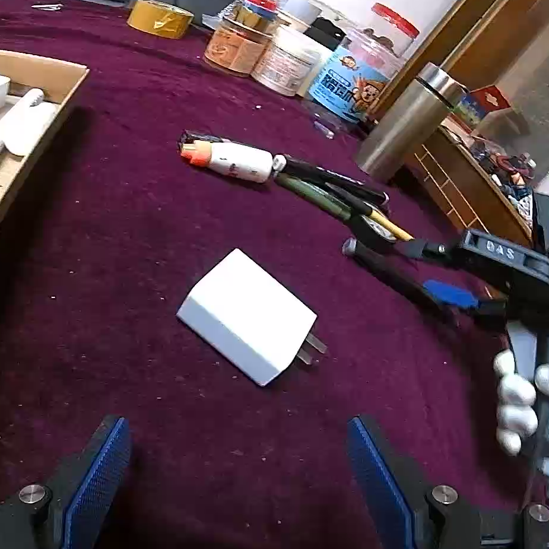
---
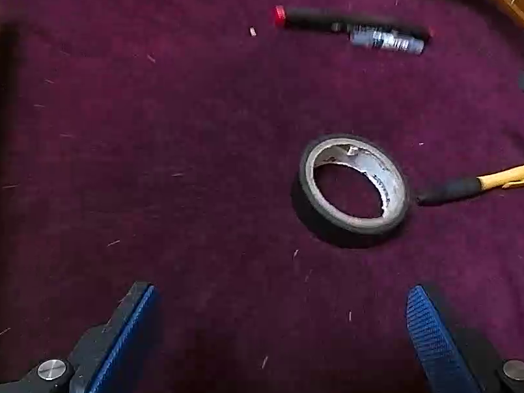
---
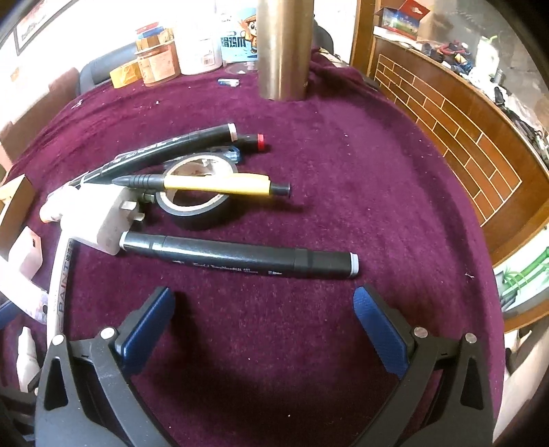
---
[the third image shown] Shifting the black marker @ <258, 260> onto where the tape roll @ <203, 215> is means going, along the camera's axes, 3.2 cm to the left, 2.3 cm up and 1.2 cm forward.
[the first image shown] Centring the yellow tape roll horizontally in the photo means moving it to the right.
